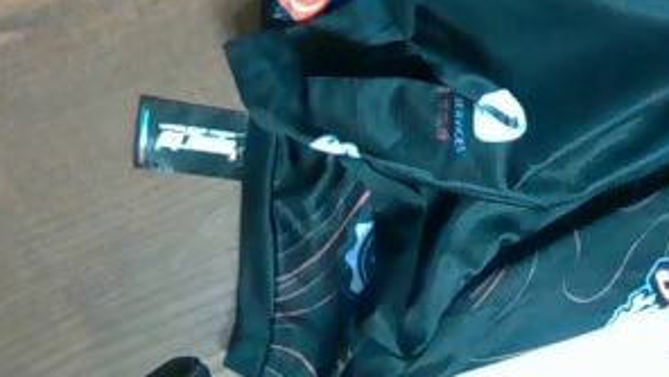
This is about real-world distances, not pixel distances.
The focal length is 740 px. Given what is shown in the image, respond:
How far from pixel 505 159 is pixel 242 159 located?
114 mm

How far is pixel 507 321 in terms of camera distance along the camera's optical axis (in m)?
0.313

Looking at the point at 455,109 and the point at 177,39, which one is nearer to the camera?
the point at 455,109

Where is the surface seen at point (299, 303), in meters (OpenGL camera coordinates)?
(-0.014, -0.050, -0.331)

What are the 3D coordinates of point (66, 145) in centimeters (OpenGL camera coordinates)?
(-11.1, 1.9, -33.1)

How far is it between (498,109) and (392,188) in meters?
0.061

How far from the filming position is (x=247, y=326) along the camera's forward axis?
1.108ft

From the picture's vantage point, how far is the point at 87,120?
329mm

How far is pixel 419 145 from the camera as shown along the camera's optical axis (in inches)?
10.97

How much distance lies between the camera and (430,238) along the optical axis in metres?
0.310

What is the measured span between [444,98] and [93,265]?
17.1 centimetres

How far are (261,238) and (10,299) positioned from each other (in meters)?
0.111

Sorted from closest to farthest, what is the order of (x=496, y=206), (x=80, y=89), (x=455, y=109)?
(x=455, y=109)
(x=496, y=206)
(x=80, y=89)

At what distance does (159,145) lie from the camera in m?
0.329

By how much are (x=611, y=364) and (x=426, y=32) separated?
0.177 metres

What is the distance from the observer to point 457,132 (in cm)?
27.5

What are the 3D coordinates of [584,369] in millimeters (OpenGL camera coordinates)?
(116, -84, -332)

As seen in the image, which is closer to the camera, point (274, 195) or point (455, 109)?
point (455, 109)

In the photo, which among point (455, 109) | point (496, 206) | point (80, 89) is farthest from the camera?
point (80, 89)

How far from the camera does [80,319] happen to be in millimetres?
344

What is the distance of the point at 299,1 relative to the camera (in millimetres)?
281

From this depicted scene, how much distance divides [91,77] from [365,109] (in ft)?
0.405
